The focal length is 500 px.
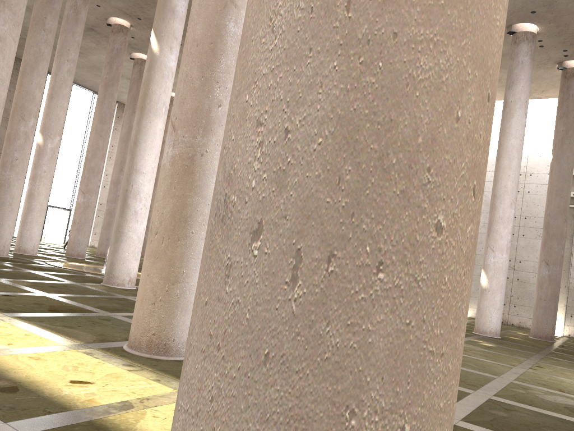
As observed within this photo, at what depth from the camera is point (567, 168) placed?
18.5m

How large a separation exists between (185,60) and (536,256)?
71.3 feet

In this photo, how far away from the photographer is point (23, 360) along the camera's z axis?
485cm

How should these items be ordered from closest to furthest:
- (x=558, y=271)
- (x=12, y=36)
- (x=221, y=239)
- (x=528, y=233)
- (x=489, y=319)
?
(x=221, y=239)
(x=12, y=36)
(x=489, y=319)
(x=558, y=271)
(x=528, y=233)

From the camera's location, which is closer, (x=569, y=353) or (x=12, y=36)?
(x=12, y=36)

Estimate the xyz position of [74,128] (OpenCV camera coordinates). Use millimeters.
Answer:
(-14165, -5804, 33101)

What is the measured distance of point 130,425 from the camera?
3652 mm

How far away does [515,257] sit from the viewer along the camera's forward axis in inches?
935

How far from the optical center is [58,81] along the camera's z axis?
1879 cm

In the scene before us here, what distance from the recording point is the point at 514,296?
924 inches

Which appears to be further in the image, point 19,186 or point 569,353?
point 19,186

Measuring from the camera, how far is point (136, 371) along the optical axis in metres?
5.12

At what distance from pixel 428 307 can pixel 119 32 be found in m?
23.4

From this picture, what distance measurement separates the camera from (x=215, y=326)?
1246 mm

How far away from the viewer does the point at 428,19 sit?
47.0 inches

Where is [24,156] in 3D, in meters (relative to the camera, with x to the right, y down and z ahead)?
(-8.51, -1.90, 16.10)

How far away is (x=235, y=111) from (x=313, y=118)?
0.29 meters

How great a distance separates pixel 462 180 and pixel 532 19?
18243mm

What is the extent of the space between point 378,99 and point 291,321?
0.55 m

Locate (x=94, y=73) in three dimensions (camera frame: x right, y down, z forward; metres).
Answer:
(-11.62, -8.54, 29.99)

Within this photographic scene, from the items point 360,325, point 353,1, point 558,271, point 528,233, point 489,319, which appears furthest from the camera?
point 528,233

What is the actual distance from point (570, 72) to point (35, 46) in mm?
19146

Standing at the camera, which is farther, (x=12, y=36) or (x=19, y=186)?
(x=19, y=186)
